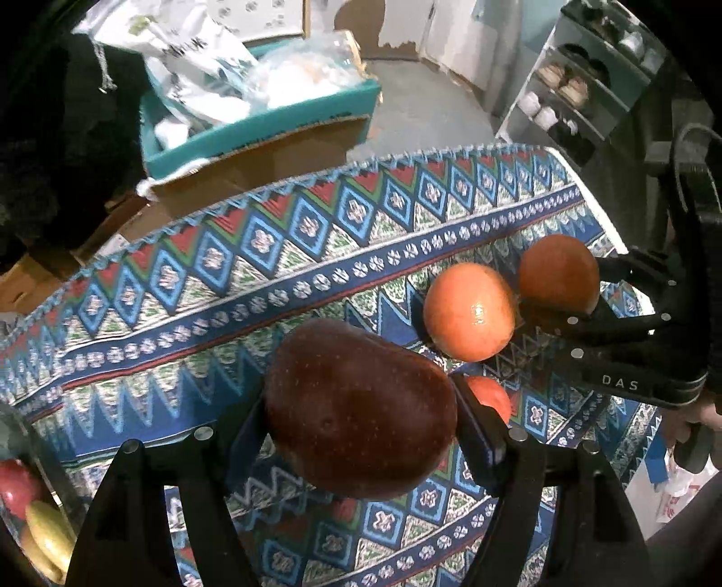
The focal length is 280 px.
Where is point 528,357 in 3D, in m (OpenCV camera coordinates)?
(0.141, 0.044, 0.196)

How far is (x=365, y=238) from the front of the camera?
196 mm

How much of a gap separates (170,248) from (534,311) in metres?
0.251

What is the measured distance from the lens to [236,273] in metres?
0.172

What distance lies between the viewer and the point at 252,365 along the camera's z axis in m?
0.161

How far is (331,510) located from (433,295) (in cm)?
14.8

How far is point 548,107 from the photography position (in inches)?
24.88

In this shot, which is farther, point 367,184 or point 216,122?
point 216,122

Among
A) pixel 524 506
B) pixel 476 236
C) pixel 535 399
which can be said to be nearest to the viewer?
pixel 524 506

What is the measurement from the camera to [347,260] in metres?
0.191

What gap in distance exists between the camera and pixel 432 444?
7.5 cm

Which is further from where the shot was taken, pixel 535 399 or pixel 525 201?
pixel 525 201

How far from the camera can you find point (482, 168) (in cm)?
23.3

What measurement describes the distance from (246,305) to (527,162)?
33.2 cm

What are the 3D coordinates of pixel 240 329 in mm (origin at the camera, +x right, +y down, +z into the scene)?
(-75, 16, 165)

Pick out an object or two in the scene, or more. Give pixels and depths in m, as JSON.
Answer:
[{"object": "table", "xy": [189, 289], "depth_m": 0.162}, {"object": "red apple", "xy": [361, 411], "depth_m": 0.074}]

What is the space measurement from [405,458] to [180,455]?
68mm

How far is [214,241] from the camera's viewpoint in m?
0.168
